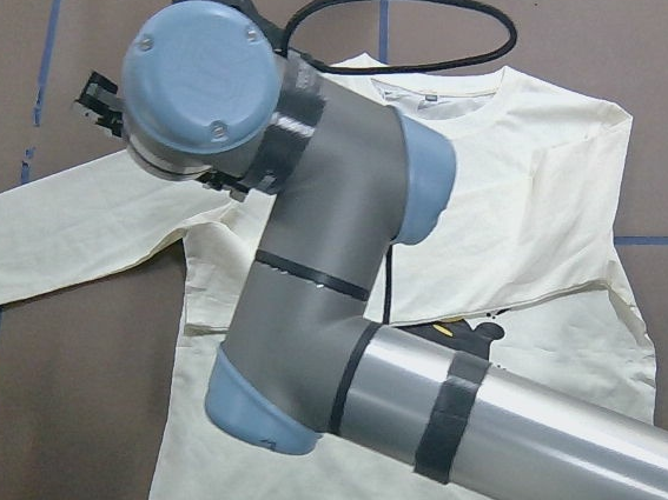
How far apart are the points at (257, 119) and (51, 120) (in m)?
0.622
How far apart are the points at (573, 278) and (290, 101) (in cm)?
49.6
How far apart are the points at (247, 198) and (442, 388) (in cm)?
52.3
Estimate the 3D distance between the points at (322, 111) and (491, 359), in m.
0.437
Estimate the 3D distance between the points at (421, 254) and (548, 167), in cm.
17.0
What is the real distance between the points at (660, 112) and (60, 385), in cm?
73.3
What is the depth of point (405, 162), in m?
0.479
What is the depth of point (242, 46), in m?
0.423
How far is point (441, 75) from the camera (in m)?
0.977
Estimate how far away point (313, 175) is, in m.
0.471
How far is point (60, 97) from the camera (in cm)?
96.0
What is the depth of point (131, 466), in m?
0.810
